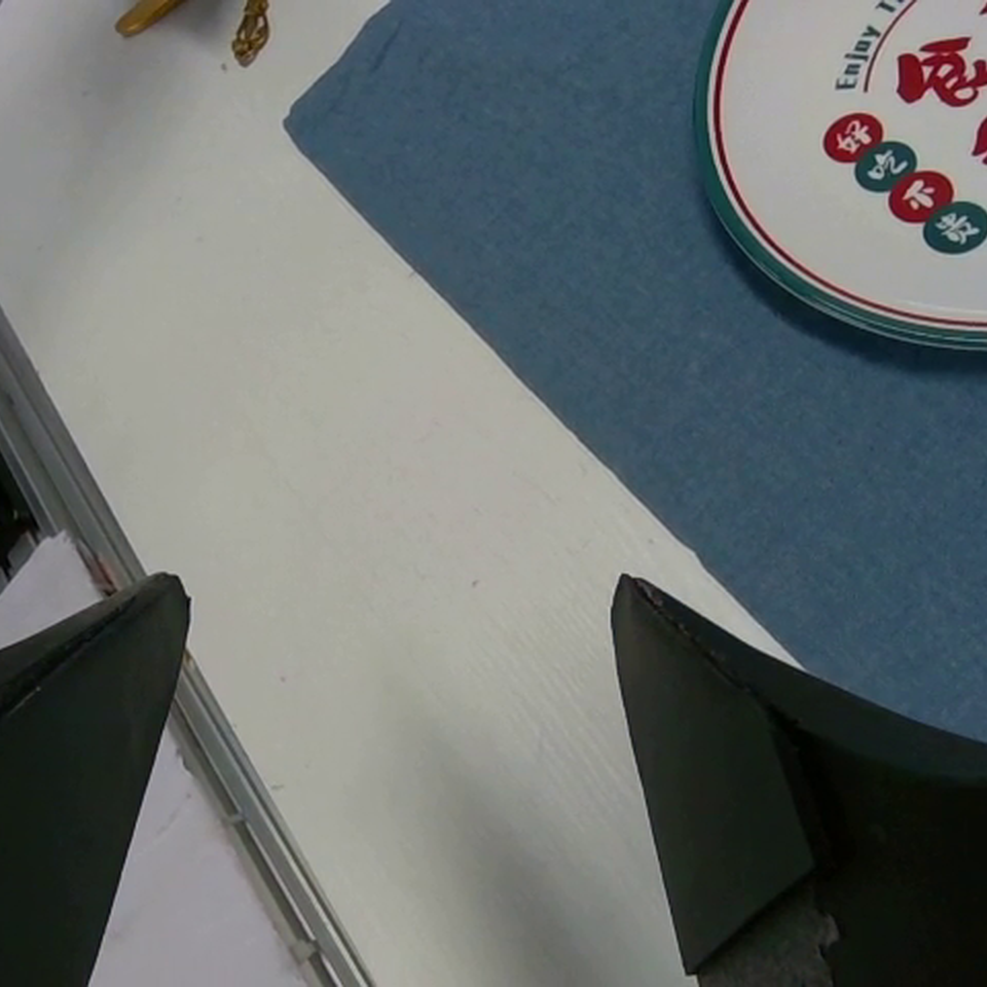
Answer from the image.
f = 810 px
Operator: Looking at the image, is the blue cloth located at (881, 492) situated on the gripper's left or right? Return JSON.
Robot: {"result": "right"}
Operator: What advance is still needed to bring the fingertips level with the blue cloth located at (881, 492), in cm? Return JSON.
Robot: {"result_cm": 8.7}
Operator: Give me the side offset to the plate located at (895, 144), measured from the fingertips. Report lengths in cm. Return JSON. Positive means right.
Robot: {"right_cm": 16.5}
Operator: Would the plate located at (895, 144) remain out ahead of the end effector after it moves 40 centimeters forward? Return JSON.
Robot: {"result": false}
